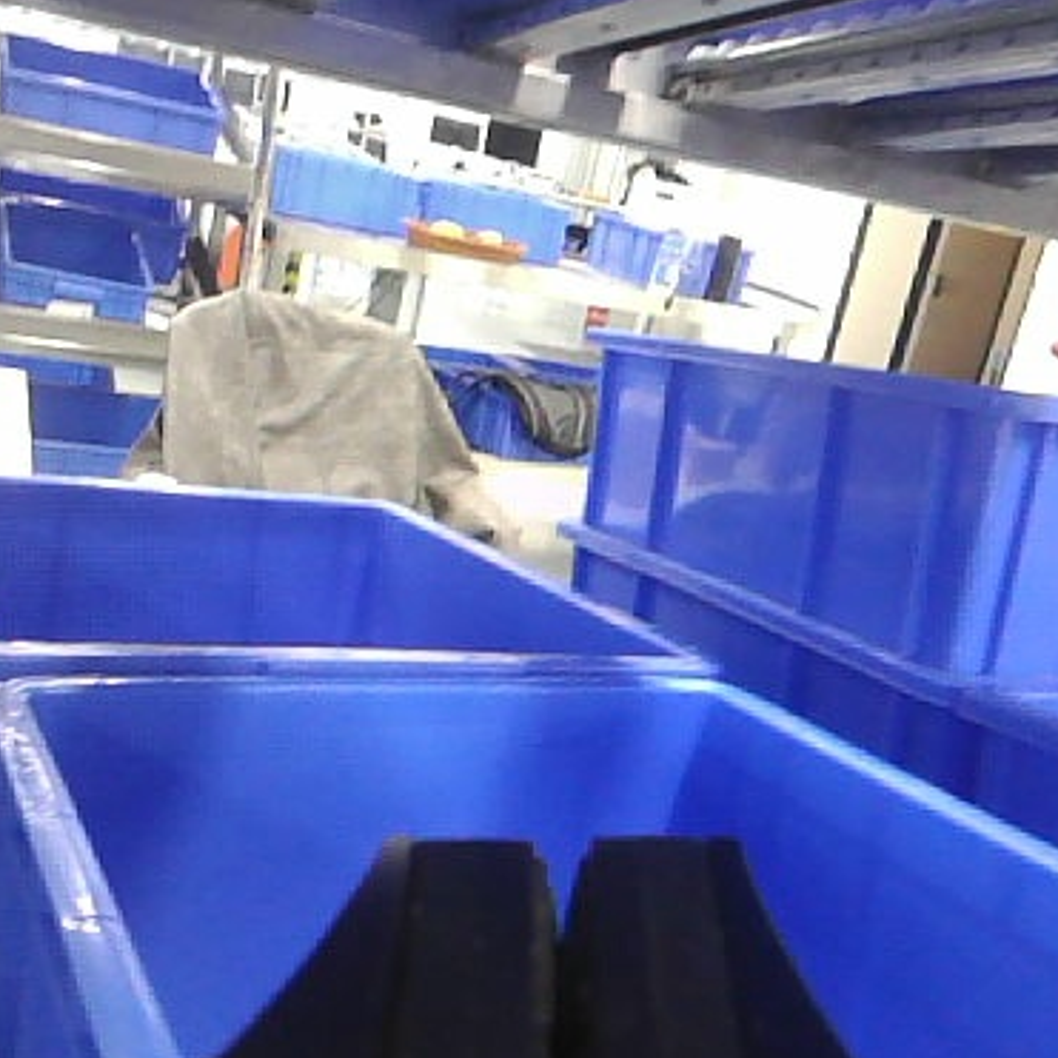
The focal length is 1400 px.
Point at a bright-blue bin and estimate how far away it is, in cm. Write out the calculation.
Pixel: (979, 531)
Opposite edges: (961, 670), (1000, 391)
Span in the image = √((1000 - 961)² + (670 - 391)²) = 282 px
Real span ≈ 16.0 cm
Distance = focal length · real span / span in the image = 1400 · 16.0 / 282 = 79.4 cm
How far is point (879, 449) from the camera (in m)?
0.86
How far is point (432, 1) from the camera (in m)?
0.94
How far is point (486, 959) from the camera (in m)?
0.10
